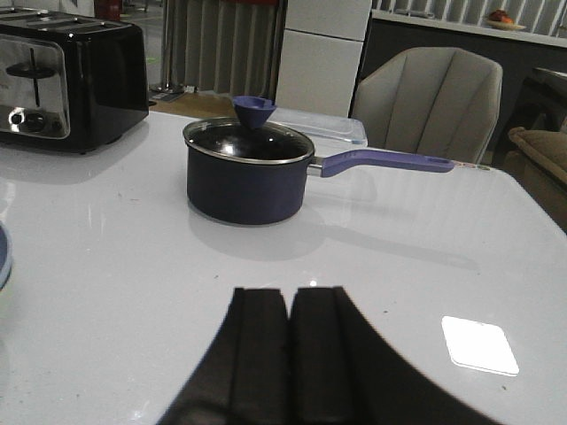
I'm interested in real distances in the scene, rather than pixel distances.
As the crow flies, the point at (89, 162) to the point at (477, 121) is 1.180 m.
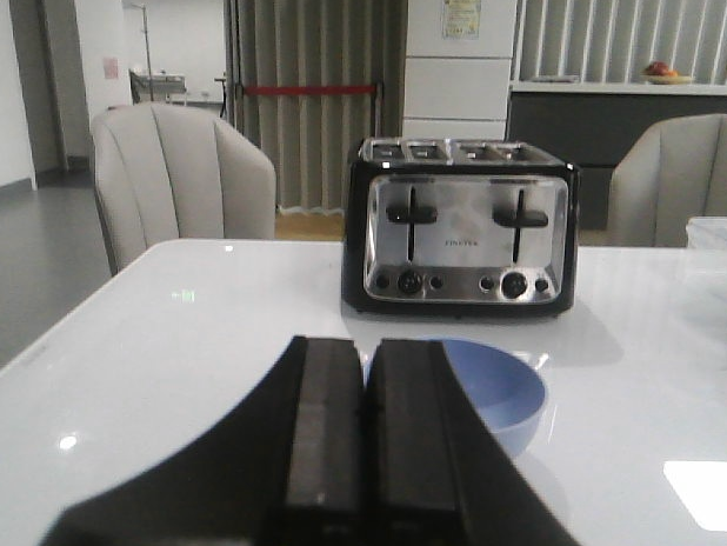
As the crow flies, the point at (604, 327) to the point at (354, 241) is 0.294 m.
